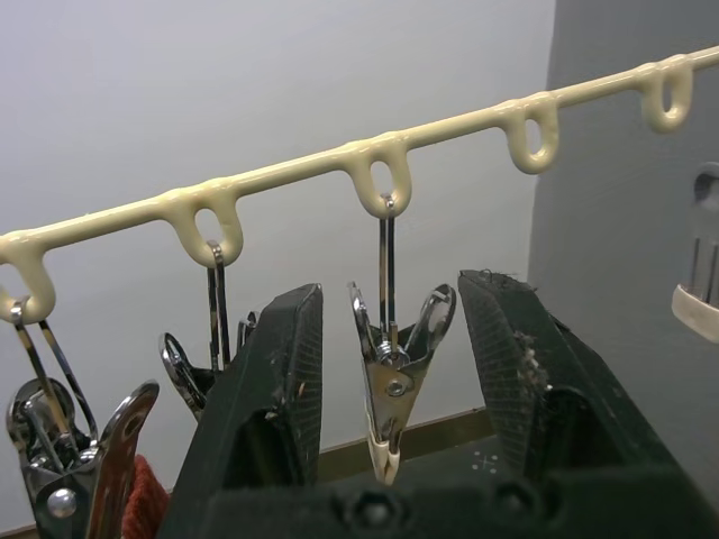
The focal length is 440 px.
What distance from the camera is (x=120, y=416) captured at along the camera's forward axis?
134mm

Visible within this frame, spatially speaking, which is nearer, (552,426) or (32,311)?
(552,426)

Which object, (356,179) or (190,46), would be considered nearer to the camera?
(356,179)

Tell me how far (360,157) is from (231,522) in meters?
0.106

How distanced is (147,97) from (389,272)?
0.701m

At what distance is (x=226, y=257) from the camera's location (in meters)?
0.133

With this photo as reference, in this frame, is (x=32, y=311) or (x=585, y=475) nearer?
(x=585, y=475)

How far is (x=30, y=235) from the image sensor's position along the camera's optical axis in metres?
0.128

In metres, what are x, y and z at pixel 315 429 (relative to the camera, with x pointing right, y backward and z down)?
(-0.008, -0.079, 0.030)

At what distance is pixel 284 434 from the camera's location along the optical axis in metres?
0.065

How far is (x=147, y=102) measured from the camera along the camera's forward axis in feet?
2.293

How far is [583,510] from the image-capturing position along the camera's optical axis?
0.050 m

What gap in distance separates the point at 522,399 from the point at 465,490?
20 millimetres

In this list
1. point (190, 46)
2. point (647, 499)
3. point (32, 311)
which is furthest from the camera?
point (190, 46)

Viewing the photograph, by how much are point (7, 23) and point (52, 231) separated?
71.0 centimetres

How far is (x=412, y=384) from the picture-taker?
0.154 m

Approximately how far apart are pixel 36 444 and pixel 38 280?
0.051 meters

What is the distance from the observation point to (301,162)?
13.4 cm

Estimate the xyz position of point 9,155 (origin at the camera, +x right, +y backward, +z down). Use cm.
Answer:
(-53.3, -65.6, -16.4)

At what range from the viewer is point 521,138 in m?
0.144

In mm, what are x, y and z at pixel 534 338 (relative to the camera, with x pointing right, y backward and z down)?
(29, -72, 12)

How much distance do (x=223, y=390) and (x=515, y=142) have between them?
11.9 cm

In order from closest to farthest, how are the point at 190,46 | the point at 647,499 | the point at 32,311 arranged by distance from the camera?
the point at 647,499, the point at 32,311, the point at 190,46
